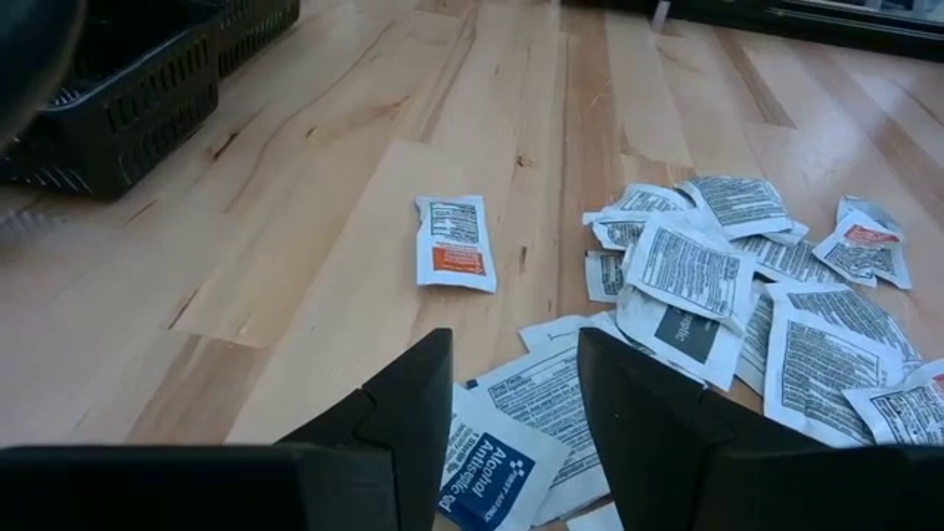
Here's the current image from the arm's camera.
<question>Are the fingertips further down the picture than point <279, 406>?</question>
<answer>No</answer>
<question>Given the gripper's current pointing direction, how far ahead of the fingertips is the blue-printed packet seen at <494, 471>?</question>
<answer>About 1.4 centimetres</answer>
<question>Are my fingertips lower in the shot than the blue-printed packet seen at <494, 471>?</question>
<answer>No</answer>
